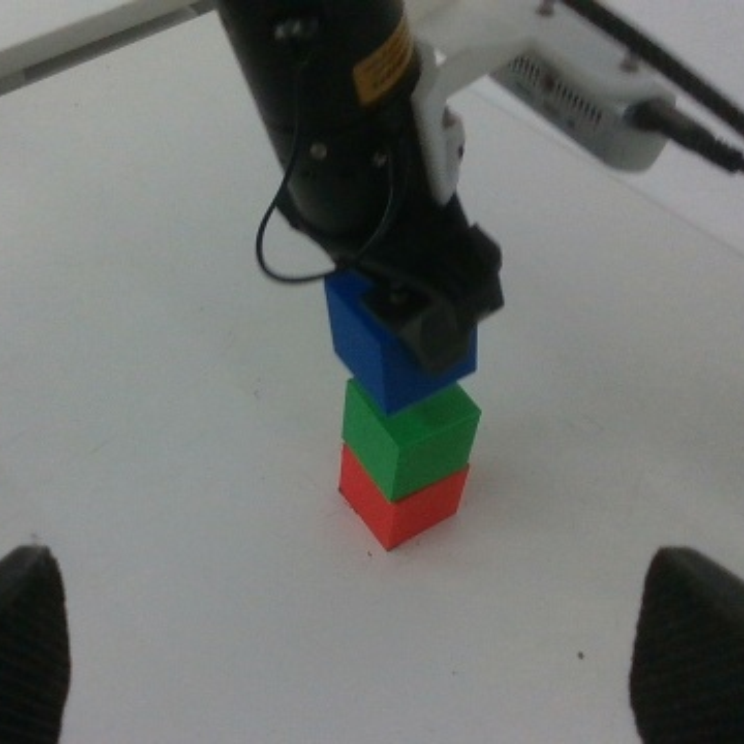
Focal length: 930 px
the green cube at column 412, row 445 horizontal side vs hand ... Right
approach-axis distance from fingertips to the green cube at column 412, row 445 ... 13 in
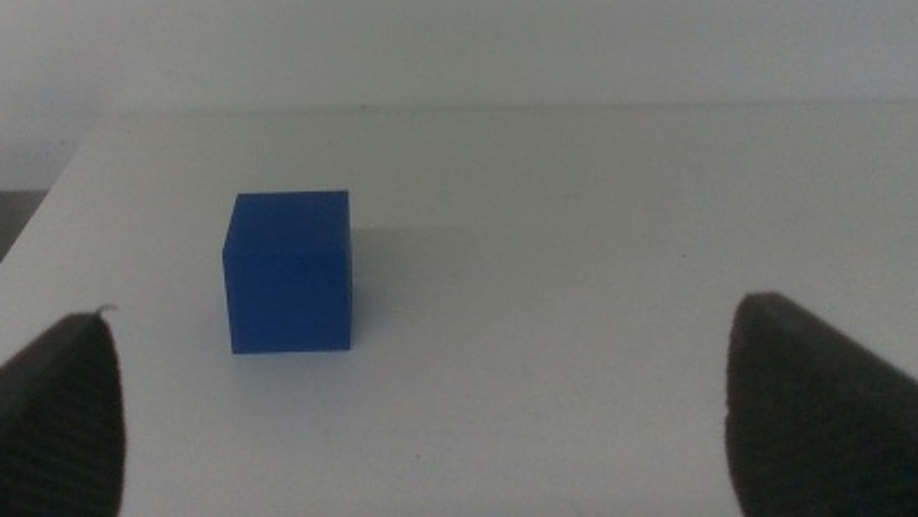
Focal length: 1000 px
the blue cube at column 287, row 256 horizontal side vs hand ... Left
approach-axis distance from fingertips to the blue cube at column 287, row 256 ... 10 in
